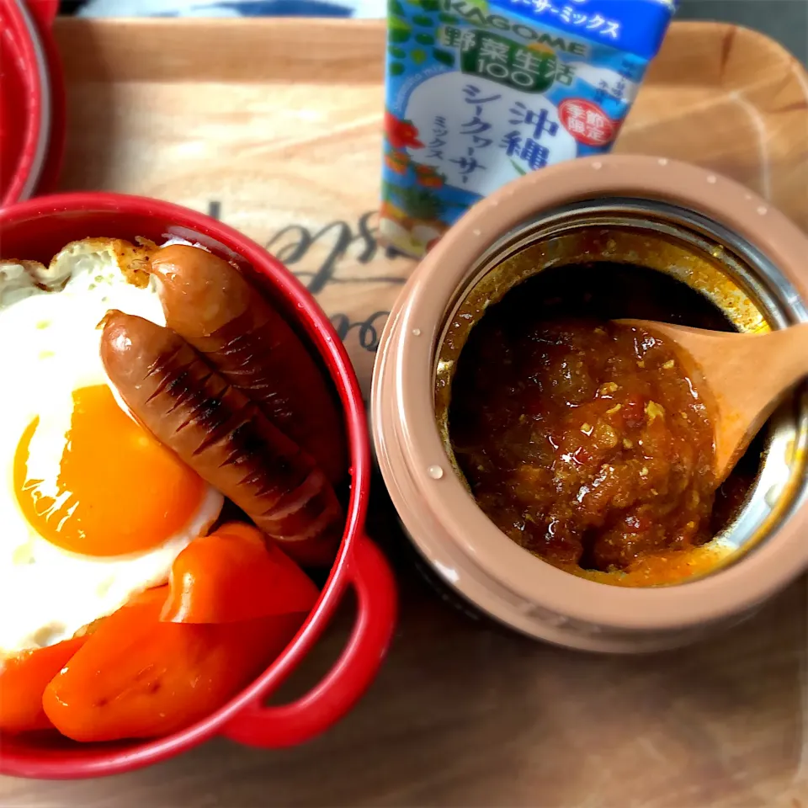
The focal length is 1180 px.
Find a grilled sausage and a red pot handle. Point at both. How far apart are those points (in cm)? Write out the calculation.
Grilled sausage: at (222, 435), depth ≈ 25.0 cm
Red pot handle: at (342, 671), depth ≈ 23.8 cm
Offset in the image plane ≈ 5.4 cm
Depth offset = 25.0 − 23.8 = 1.2 cm
Distance = √(offset in the image plane² + depth offset²) = √(5.4² + 1.2²) = 5.5 cm
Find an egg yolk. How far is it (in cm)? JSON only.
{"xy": [106, 482], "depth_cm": 26.0}
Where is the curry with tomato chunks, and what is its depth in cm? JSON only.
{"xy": [592, 425], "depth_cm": 24.4}
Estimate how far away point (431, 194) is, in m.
0.285
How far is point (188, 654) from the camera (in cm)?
24.8
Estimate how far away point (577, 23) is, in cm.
22.4
